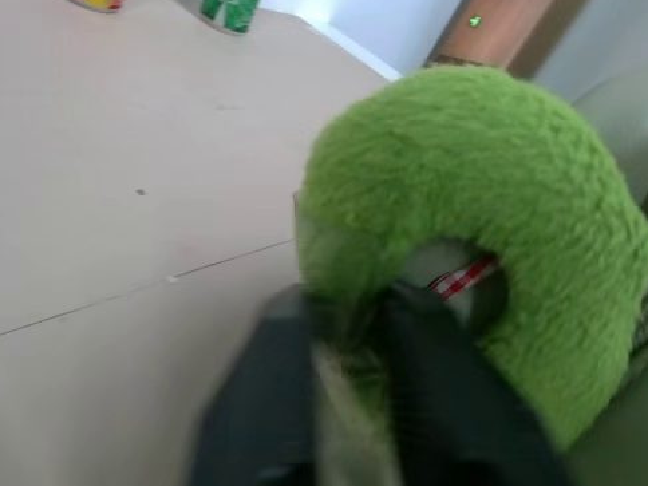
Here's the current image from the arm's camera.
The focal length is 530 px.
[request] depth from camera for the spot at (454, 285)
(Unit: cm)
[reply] 9.3 centimeters
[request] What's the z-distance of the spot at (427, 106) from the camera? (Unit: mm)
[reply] 86 millimeters
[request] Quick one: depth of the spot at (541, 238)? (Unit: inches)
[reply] 3.4 inches
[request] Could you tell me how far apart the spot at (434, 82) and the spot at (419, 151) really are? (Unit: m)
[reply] 0.013 meters
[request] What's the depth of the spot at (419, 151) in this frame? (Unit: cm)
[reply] 8.5 centimeters
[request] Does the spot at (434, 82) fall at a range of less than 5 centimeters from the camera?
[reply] no
